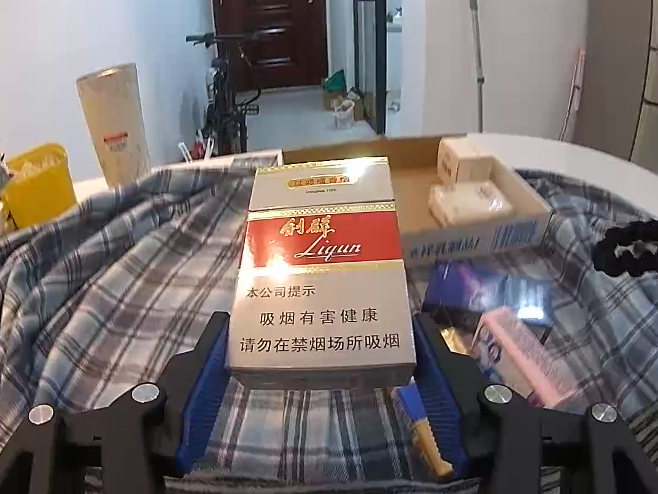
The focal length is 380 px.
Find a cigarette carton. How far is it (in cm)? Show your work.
Position in the image: (322, 274)
Edge pixels: (237, 277), (404, 271)
Size in pixels = sqrt((404 - 237)^2 + (277 - 271)^2) = 167 px
Real size ≈ 5.3 cm
Distance from the camera = focal length * real size / size in pixels = 380 * 5.3 / 167 = 12.1 cm
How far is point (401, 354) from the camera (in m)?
0.097
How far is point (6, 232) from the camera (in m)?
0.327
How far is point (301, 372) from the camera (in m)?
0.098
